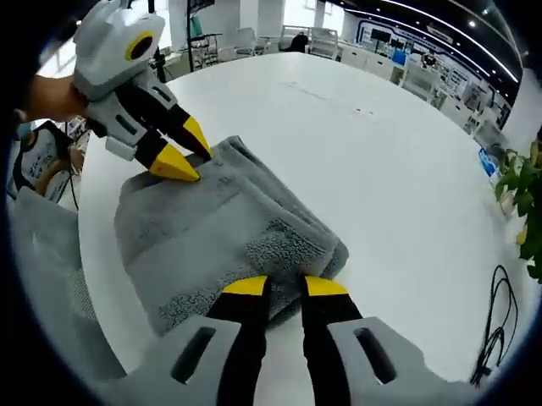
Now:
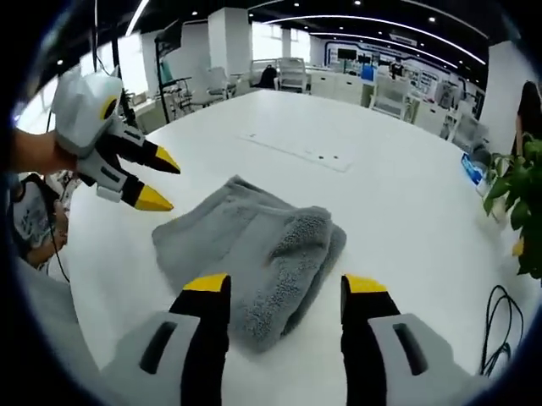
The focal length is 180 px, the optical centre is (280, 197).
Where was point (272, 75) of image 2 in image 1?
[303, 42]
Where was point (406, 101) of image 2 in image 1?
[433, 94]
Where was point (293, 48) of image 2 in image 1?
[326, 20]
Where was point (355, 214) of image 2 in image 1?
[388, 155]
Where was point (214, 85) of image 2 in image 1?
[242, 45]
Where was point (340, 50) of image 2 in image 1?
[374, 30]
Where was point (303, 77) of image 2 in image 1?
[334, 49]
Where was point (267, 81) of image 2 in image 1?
[297, 47]
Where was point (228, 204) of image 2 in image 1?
moved
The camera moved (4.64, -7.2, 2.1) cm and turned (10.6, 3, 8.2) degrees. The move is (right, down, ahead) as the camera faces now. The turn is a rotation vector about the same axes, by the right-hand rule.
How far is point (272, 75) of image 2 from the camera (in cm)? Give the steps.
In image 1: (303, 42)
Lens distortion: too large to triangulate
Depth ≈ 224.5 cm
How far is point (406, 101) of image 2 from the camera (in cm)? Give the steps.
In image 1: (433, 94)
Lens distortion: too large to triangulate
Depth ≈ 165.8 cm
